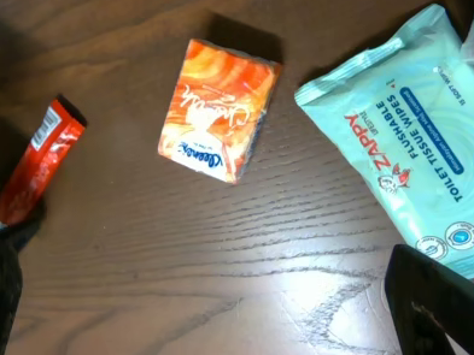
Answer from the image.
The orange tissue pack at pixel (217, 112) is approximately 53 millimeters in width.
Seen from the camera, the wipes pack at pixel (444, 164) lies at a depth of 190 millimeters.
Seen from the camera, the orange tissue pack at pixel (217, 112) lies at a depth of 221 millimeters.
